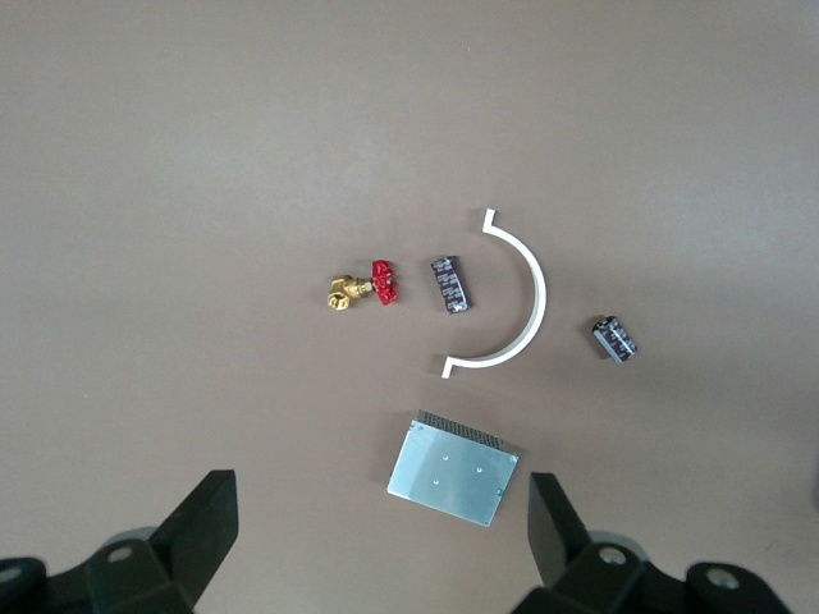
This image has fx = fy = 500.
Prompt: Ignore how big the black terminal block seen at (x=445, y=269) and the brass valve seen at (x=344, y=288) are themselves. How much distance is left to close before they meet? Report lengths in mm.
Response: about 68 millimetres

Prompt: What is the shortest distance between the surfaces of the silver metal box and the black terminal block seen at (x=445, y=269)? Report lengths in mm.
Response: about 125 millimetres

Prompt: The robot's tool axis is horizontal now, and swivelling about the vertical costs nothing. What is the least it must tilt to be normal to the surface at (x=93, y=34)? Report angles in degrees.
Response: about 90 degrees

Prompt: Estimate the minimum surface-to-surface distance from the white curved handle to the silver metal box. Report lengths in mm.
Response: about 56 millimetres

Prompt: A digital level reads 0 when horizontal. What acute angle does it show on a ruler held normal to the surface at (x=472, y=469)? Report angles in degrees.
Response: about 89 degrees

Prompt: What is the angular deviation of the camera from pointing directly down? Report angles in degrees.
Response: about 10 degrees

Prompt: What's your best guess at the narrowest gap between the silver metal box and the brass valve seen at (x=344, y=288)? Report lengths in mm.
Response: about 150 millimetres

